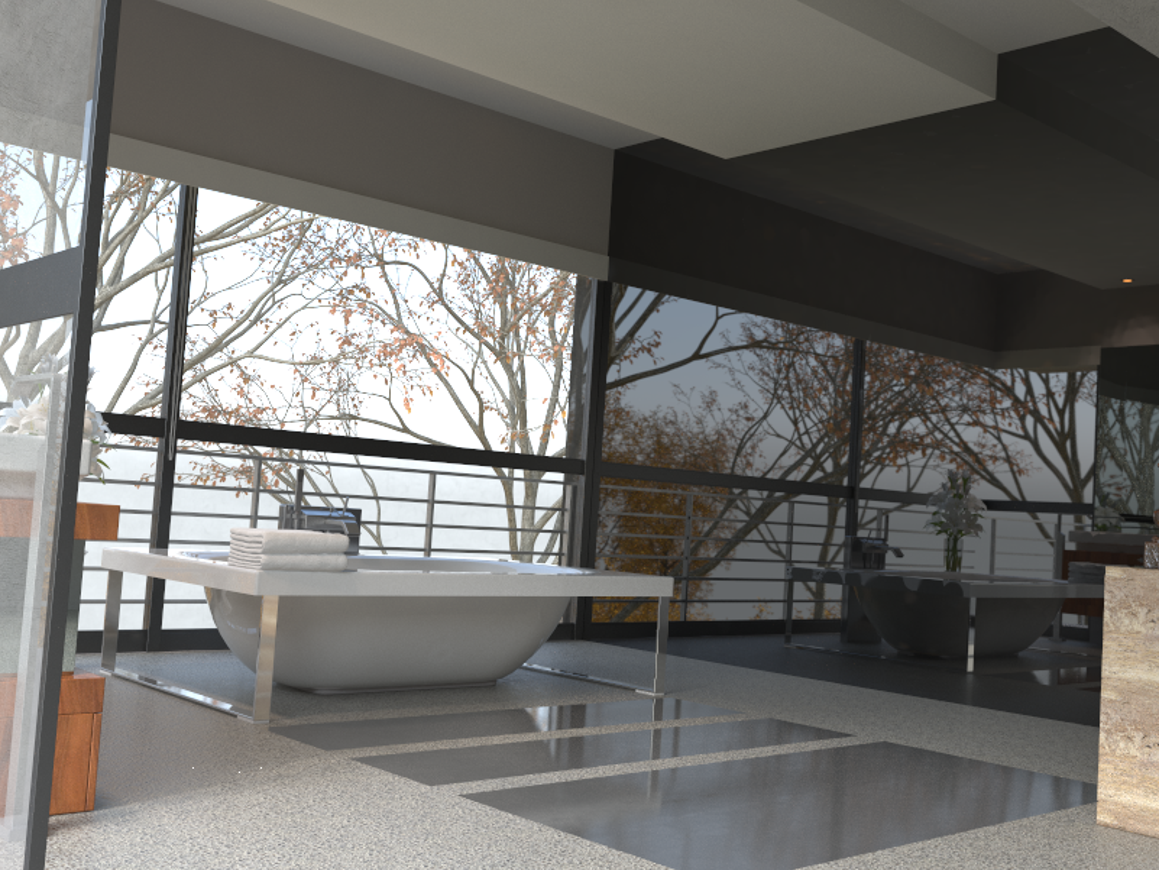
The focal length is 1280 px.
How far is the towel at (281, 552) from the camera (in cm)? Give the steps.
Endpoints: (230, 547), (346, 550)
Actual size ≈ 40.6 cm
Size in the image = √((346 - 230)² + (550 - 547)²) = 116 px
Distance = focal length · actual size / size in the image = 1280 · 40.6 / 116 = 448.0 cm
